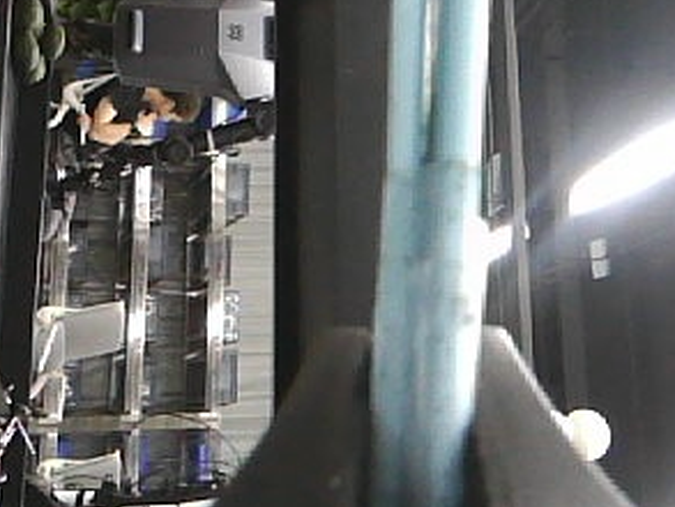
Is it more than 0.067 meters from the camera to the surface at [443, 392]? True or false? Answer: True
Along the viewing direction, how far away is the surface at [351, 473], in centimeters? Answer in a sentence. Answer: Looking through the camera, the surface at [351, 473] is about 9.0 centimeters away.
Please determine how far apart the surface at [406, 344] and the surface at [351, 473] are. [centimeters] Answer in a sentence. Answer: The surface at [406, 344] and the surface at [351, 473] sit about 2.0 centimeters from each other.
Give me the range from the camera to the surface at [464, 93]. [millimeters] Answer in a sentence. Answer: The camera is separated from the surface at [464, 93] by 118 millimeters.
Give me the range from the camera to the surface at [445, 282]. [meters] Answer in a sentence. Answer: The distance between the lens and the surface at [445, 282] is 0.111 meters.
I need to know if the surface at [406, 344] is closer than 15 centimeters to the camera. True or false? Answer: True
